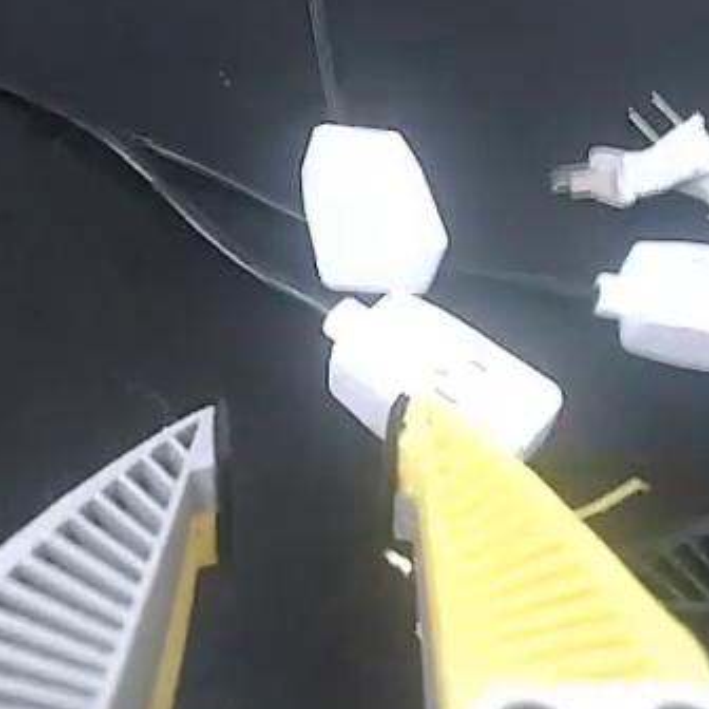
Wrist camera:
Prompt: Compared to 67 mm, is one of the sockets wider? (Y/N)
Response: N

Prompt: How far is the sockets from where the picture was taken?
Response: 235 mm

